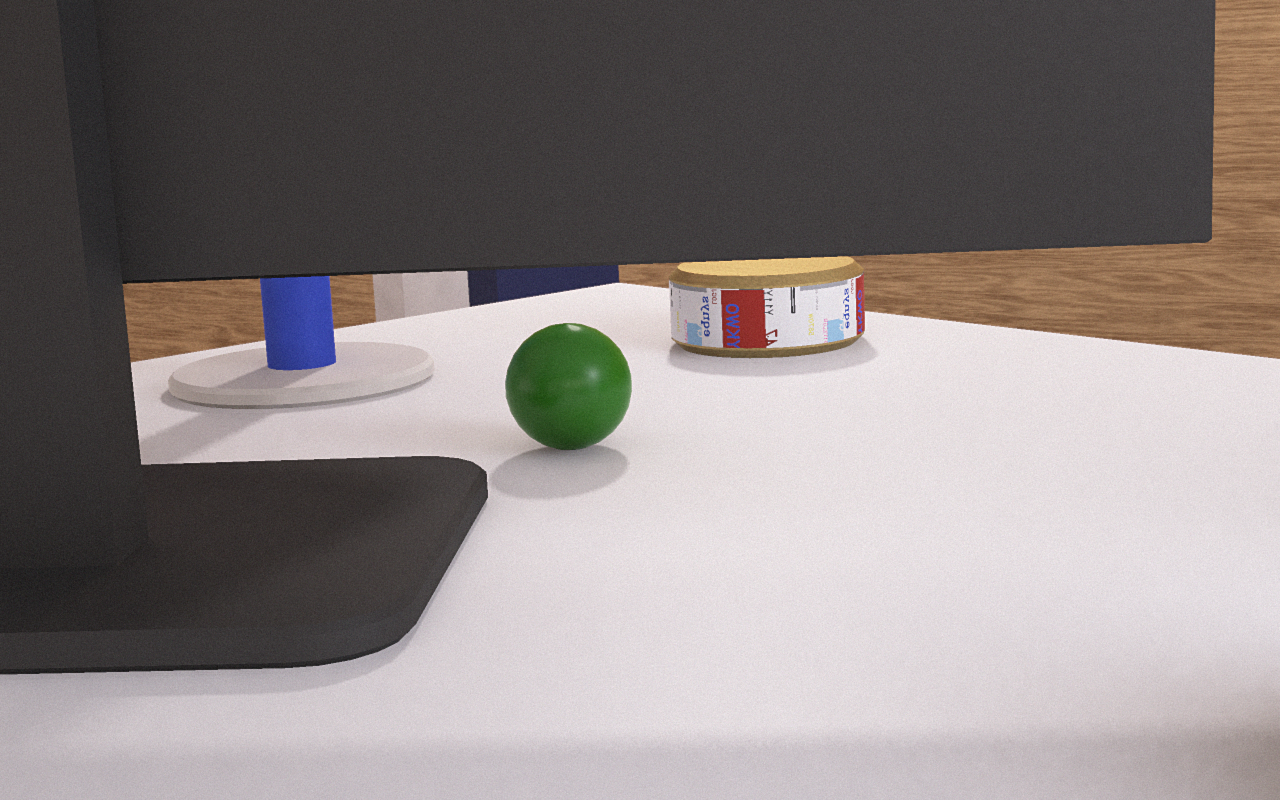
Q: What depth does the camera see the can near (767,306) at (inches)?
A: 30 inches
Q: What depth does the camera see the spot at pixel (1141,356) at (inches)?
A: 29 inches
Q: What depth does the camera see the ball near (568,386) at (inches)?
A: 24 inches
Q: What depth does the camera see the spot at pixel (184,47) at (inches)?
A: 19 inches
